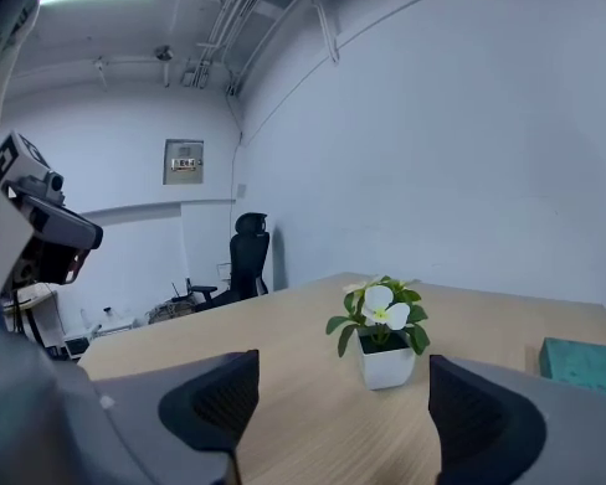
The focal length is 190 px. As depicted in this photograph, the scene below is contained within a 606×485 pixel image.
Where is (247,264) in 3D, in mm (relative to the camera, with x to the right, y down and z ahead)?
(-417, 162, 1413)

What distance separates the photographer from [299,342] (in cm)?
32.8

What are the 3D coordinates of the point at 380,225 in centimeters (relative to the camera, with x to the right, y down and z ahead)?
(33.7, -8.3, 78.0)

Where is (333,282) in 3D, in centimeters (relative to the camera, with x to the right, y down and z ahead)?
(12.2, 16.2, 74.7)

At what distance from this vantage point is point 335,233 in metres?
1.028

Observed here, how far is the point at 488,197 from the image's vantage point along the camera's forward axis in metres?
0.414

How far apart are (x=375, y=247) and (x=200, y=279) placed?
2.047 metres

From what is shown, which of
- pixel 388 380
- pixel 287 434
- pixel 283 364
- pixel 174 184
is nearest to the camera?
pixel 287 434

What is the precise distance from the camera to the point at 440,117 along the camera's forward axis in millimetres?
517

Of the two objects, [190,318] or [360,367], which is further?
[190,318]

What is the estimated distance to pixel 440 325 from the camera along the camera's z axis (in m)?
0.292

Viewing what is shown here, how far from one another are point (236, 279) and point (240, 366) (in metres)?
1.390

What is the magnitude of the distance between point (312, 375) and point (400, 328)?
161 millimetres

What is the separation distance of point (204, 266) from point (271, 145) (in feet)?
4.903

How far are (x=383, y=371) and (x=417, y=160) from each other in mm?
729

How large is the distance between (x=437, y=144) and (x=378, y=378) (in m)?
0.751

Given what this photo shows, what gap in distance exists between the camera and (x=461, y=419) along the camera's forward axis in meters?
0.034

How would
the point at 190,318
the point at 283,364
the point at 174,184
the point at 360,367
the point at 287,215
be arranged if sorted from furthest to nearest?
1. the point at 174,184
2. the point at 287,215
3. the point at 190,318
4. the point at 283,364
5. the point at 360,367

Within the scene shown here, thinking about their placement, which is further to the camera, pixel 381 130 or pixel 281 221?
pixel 281 221

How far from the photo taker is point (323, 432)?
0.451 ft

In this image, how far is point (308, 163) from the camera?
1.187 metres

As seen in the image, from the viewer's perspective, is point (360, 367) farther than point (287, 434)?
Yes

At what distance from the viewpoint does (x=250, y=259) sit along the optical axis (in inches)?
56.02
